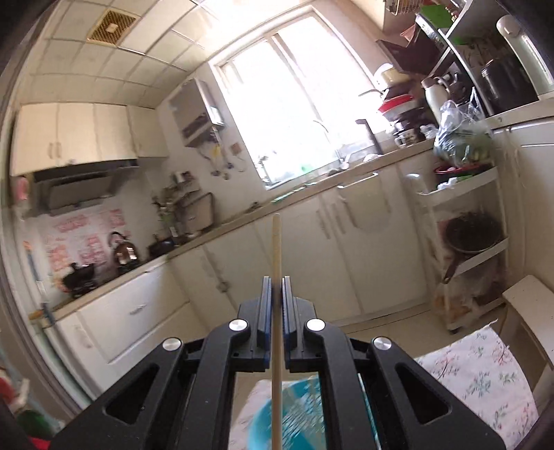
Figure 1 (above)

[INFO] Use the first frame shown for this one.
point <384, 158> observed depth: 79.3 cm.
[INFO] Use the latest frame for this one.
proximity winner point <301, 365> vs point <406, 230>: Point <301, 365>.
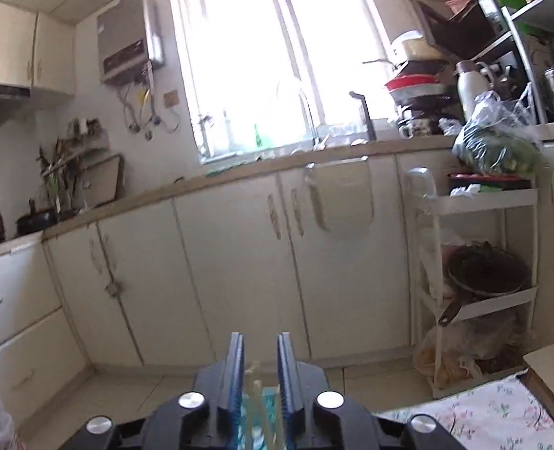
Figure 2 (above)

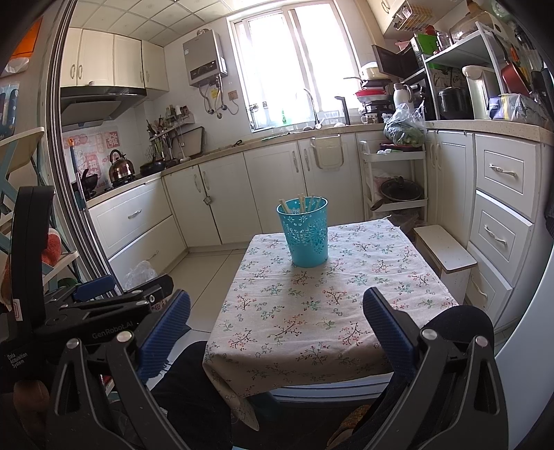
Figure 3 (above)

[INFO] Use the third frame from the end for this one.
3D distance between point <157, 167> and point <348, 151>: 179.6 cm.
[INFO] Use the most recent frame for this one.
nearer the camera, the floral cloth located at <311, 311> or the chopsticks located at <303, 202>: The floral cloth.
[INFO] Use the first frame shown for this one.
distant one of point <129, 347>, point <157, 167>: Point <157, 167>.
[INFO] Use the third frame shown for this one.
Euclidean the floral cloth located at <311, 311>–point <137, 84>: 208.9 cm.
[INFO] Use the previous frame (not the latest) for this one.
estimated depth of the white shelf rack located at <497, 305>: 64.1 cm.
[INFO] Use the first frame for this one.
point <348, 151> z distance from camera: 135.7 cm.
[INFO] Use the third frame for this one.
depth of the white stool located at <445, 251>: 67.4 cm.
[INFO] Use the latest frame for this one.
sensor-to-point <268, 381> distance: 33.5 cm.
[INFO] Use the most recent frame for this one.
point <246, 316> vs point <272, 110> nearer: Point <246, 316>.
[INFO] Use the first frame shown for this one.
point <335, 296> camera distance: 104.2 cm.
